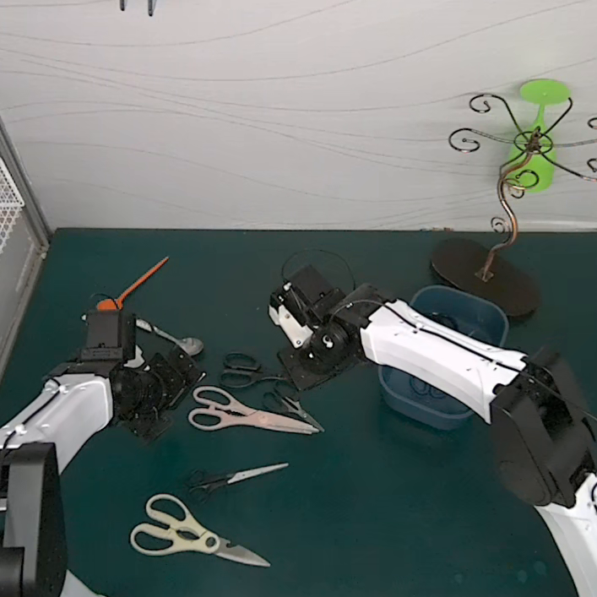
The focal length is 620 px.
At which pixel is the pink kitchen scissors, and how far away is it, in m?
(214, 409), 0.984 m
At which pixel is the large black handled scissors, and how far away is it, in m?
(247, 371), 1.029 m
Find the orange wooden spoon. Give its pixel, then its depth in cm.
(145, 277), 116.2 cm
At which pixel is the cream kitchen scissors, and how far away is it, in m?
(175, 527), 0.863 m
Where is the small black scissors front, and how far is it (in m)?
(202, 485), 0.905 m
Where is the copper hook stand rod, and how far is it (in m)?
(533, 146), 0.916 m
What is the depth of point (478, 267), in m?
1.15
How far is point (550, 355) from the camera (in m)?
0.59
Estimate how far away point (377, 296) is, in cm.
72.0
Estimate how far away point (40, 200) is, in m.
1.20
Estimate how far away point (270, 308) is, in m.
0.92
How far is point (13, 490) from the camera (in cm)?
46.3
